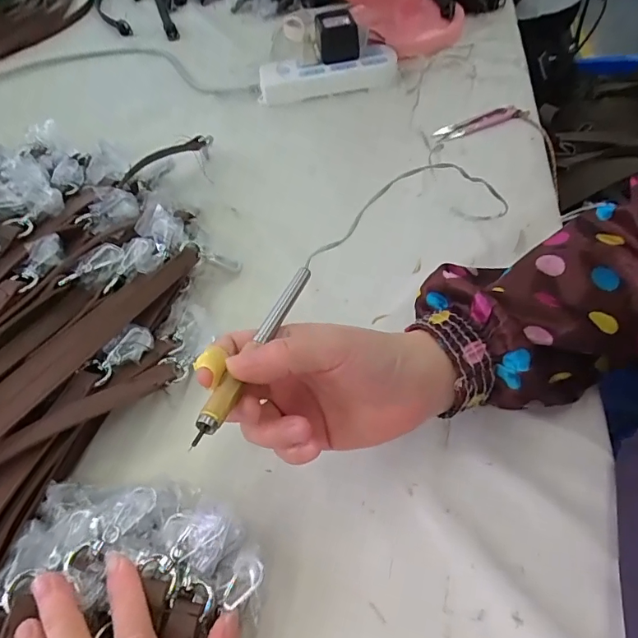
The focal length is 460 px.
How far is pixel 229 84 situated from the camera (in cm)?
68.8

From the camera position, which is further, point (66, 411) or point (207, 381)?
point (66, 411)

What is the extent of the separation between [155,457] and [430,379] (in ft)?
0.63

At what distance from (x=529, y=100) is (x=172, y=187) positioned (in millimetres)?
414

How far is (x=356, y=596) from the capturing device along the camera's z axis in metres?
0.26

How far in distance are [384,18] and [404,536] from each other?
26.62 inches

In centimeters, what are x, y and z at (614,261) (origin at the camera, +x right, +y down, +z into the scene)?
(18.8, -3.7, 29.1)

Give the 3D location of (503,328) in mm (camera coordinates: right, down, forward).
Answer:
(106, 5, 265)

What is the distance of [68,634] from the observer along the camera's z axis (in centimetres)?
21.4

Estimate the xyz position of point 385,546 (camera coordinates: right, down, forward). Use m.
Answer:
(0.039, 0.134, 0.272)

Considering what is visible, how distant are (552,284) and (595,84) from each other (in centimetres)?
80.3

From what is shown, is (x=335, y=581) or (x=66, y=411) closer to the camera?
(x=335, y=581)

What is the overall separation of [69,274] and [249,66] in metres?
0.47

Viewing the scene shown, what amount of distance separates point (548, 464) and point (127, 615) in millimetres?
251

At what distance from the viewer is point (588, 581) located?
0.797 ft

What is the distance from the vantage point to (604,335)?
0.27 meters

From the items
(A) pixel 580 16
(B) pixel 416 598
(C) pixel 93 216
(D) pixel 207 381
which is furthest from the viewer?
(A) pixel 580 16

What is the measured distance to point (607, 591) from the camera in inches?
9.41

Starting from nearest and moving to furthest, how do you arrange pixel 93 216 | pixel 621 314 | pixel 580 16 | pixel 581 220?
1. pixel 621 314
2. pixel 581 220
3. pixel 93 216
4. pixel 580 16

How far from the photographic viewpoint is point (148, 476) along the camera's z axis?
309mm

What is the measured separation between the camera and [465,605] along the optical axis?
0.814 feet

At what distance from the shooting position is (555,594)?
243 millimetres

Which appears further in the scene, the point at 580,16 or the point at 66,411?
the point at 580,16
